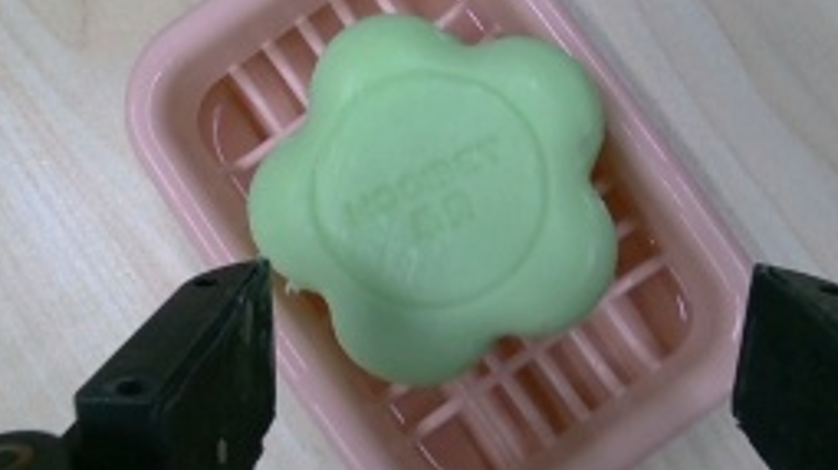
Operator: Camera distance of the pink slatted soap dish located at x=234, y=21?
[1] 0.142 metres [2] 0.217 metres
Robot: [1] 0.142 metres
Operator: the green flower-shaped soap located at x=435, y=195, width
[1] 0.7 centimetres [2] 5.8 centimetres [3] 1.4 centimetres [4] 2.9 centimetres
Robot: [2] 5.8 centimetres
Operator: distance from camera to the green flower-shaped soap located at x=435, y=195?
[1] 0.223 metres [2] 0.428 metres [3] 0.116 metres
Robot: [3] 0.116 metres
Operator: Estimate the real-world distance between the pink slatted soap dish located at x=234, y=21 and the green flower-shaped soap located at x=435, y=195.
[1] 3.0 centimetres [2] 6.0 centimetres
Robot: [2] 6.0 centimetres
